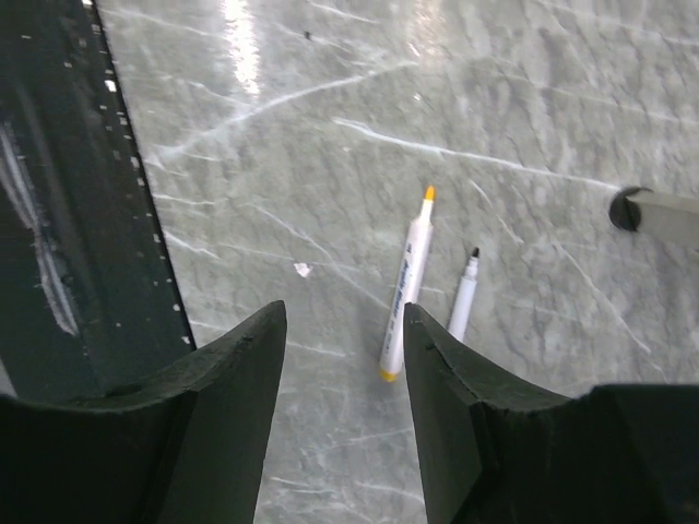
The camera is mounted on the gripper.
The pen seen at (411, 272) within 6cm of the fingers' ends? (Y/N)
N
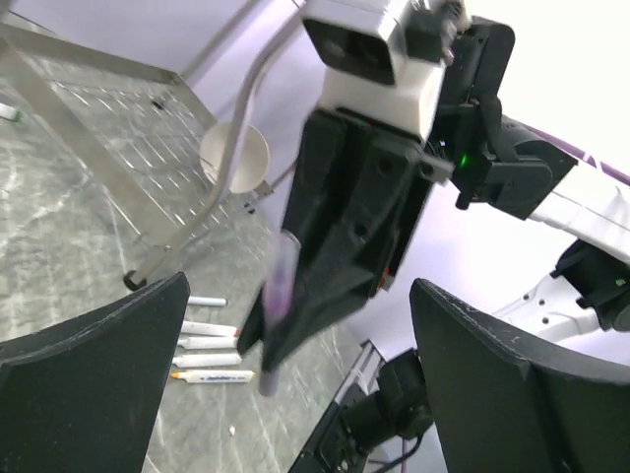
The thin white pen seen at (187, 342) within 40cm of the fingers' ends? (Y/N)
Y
